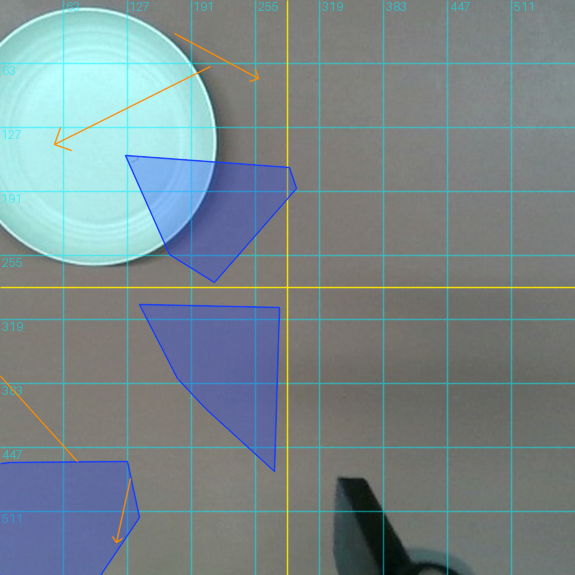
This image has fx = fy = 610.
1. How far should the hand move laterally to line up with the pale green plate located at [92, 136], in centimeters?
Left 9 centimeters.
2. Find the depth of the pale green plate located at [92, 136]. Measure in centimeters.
56 centimeters.
